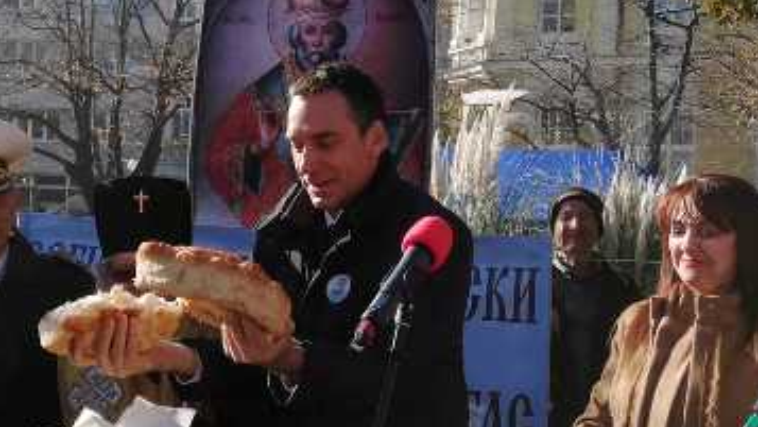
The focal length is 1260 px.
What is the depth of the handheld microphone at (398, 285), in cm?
235.5
